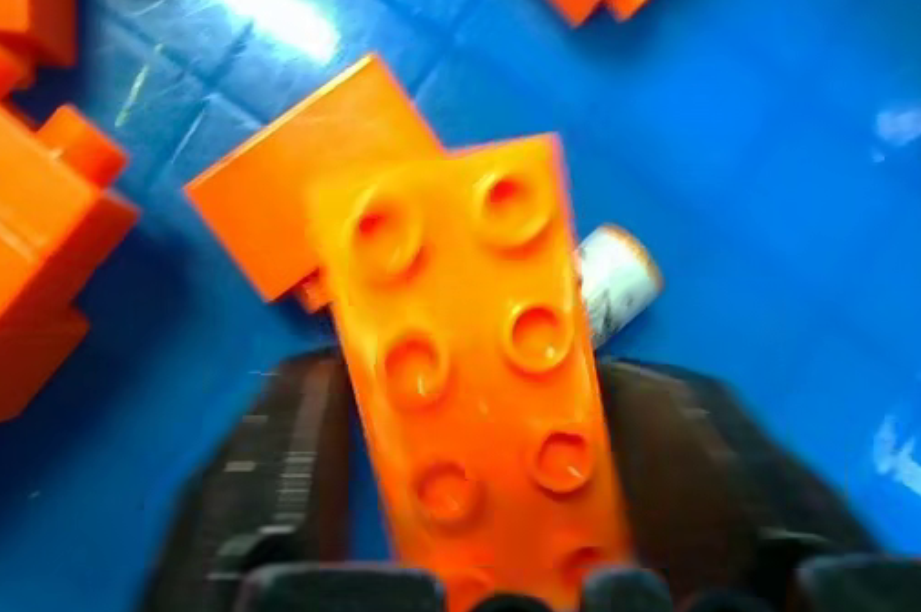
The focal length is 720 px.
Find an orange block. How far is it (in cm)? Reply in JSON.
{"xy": [445, 254], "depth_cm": 8.7}
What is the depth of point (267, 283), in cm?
8.9
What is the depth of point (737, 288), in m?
0.112
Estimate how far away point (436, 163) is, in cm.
8.7
